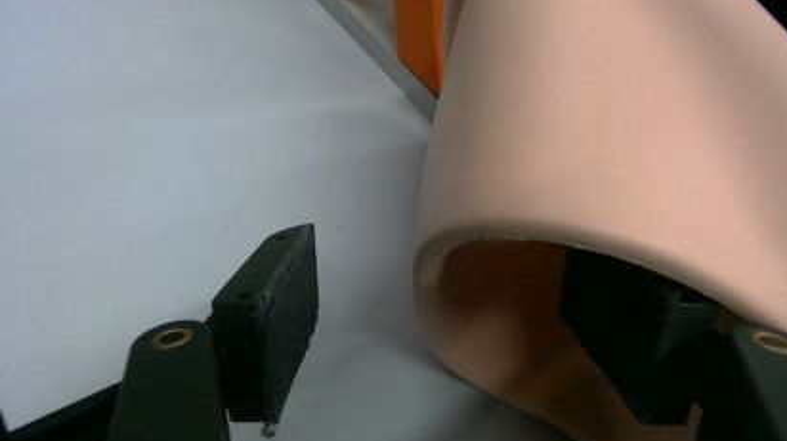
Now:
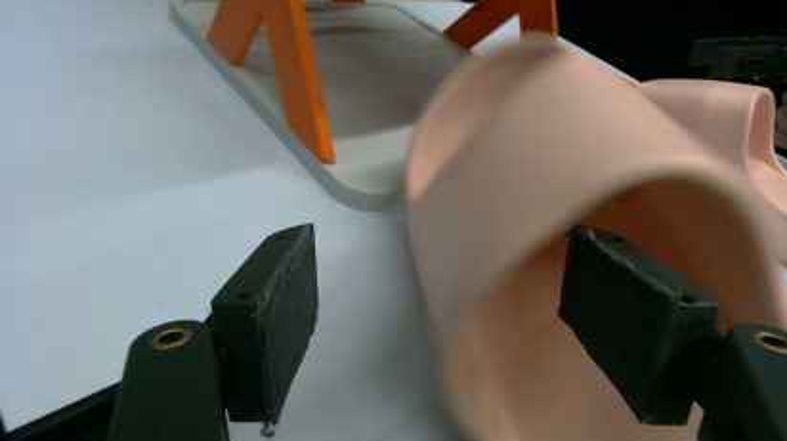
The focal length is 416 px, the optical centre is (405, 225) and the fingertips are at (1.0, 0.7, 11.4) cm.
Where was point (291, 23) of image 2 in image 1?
out of view
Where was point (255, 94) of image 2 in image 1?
[361, 24]
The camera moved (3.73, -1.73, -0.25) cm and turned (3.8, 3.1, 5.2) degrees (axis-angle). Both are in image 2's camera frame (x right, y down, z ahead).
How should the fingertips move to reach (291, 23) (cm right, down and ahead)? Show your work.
Same point in image 1: out of view, so can't triangulate
Depth by eye: about 19.5 cm
Right of the camera = (x - centre x) * depth / focal length = (291 - 405) * 19.5 / 416 = -5.3 cm
Down from the camera = (y - centre y) * depth / focal length = (23 - 225) * 19.5 / 416 = -9.5 cm
Offset = (right, down, depth) - fingertips = (-5.3, -9.5, 19.5) - (1.0, 0.7, 11.4) = (-6.3, -10.2, 8.1) cm
Between the fingers? no
